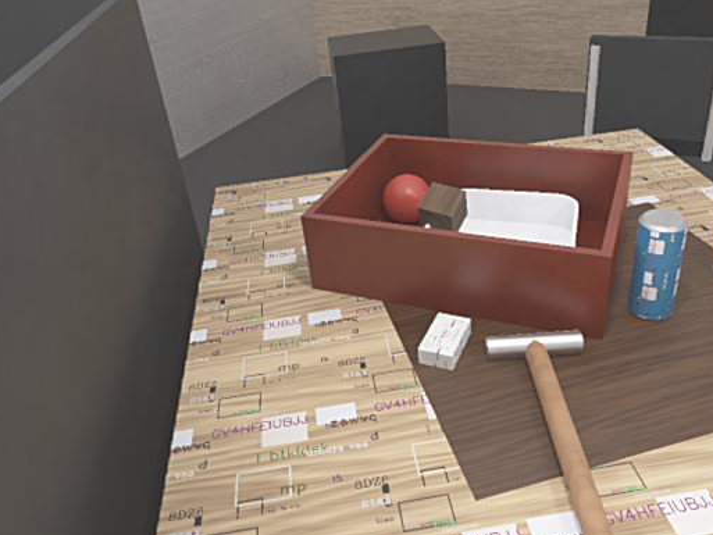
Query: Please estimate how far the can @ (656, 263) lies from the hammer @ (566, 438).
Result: roughly 10.2 inches
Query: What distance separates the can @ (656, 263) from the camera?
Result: roughly 29.9 inches
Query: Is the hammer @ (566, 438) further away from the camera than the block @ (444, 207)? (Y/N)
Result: N
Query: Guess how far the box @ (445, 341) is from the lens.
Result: roughly 30.7 inches
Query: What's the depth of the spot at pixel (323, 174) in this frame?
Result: roughly 50.4 inches
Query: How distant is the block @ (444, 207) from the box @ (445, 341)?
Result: roughly 8.8 inches
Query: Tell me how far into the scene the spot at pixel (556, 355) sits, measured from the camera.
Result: roughly 30.4 inches
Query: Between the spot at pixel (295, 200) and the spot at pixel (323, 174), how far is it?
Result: roughly 4.6 inches
